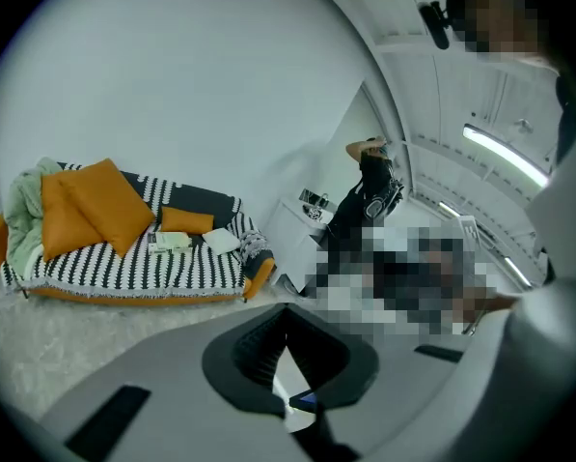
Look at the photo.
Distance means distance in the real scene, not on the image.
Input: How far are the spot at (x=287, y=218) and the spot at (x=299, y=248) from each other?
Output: Roughly 1.1 feet in a straight line.
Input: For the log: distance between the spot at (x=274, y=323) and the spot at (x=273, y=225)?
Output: ~4.7 feet
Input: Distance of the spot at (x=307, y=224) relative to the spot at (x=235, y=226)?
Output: ~1.9 feet
